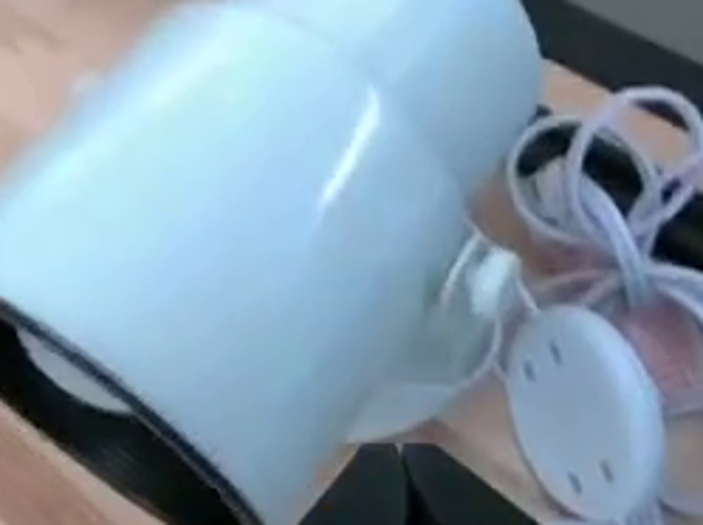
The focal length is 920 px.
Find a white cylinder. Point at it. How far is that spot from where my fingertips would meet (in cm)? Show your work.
Where the fingertips would meet: pixel (401, 478), depth: about 10.9 cm
White cylinder: pixel (252, 179), depth: about 19.3 cm
Ahead = object depth - fingertip depth = 19.3 - 10.9 = 8.4 cm
Right of the fingertips: about -2.3 cm
Down from the fingertips: about -4.9 cm
Distance = sqrt(ahead^2 + right^2 + down^2) = sqrt(8.4^2 + (-2.3)^2 + (-4.9)^2) = 10.0 cm
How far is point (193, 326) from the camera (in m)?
0.180
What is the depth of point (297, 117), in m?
0.201
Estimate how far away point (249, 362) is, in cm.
18.5
